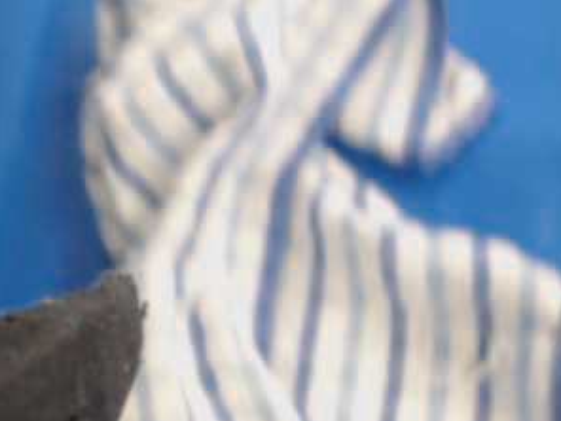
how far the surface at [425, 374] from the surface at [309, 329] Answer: 3.9 centimetres
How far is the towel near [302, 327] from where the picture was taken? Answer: 37.5 centimetres
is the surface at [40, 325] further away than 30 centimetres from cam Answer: nope
